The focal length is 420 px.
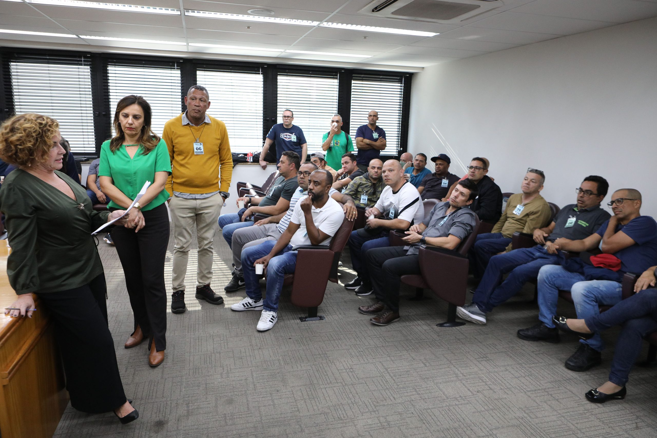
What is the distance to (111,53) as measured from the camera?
21.8ft

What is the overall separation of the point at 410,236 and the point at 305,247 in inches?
34.1

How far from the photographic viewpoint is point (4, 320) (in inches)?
65.3

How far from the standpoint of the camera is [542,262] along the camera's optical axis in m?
3.33

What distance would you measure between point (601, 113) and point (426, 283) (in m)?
2.73

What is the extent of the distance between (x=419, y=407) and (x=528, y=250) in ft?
6.13

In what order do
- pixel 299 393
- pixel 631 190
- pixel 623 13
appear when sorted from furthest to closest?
pixel 623 13 > pixel 631 190 > pixel 299 393

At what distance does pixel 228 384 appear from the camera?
99.0 inches

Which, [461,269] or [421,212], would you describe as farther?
[421,212]

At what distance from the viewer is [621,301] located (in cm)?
253

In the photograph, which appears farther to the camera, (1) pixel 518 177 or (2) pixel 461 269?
(1) pixel 518 177

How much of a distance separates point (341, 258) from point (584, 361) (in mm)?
2964

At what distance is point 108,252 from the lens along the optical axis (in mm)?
5133

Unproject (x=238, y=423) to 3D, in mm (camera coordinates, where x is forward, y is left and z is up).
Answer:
(2180, 466, -1060)

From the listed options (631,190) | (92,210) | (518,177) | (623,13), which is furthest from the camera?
(518,177)

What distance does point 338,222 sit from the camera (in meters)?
3.27

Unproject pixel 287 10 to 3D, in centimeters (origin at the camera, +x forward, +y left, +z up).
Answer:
(401, 39, 199)

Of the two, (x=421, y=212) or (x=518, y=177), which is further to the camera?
(x=518, y=177)

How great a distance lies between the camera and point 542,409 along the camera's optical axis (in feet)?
7.73

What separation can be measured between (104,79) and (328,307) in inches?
222

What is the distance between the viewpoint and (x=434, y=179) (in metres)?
5.61

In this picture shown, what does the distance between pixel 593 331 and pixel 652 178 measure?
2005 millimetres

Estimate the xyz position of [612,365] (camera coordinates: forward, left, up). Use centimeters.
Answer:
(248, -168, -86)
